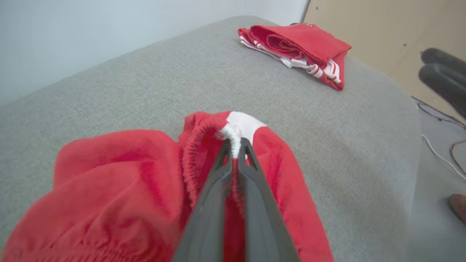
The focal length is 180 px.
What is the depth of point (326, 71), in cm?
27.5
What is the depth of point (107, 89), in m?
0.211
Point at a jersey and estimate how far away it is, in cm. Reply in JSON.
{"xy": [302, 47], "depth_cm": 26.6}
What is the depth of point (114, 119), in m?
0.180
